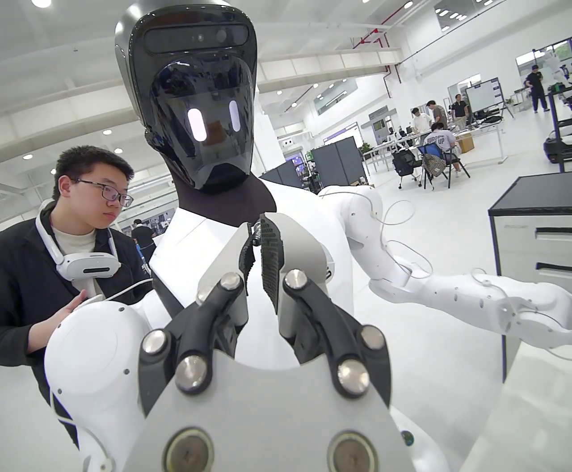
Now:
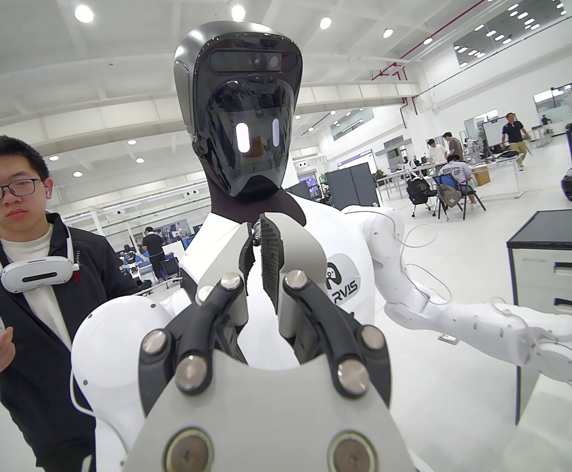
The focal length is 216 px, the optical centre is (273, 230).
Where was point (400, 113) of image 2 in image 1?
[383, 82]
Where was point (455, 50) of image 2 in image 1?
[436, 14]
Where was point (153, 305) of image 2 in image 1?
[121, 309]
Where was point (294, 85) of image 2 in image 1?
[250, 61]
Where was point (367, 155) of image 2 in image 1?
[352, 129]
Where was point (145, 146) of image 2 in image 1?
[122, 135]
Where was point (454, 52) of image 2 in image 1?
[436, 16]
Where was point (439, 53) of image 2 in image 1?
[420, 17]
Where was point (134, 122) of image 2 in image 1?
[105, 111]
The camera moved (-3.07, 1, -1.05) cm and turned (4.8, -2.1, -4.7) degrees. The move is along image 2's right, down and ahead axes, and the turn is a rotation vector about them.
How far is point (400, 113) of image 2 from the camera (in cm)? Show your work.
Match in image 1: (383, 82)
Lens distortion: too large to triangulate
Estimated depth ≈ 629.4 cm
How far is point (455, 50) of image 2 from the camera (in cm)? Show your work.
Match in image 1: (436, 14)
Lens distortion: too large to triangulate
Estimated depth ≈ 480.6 cm
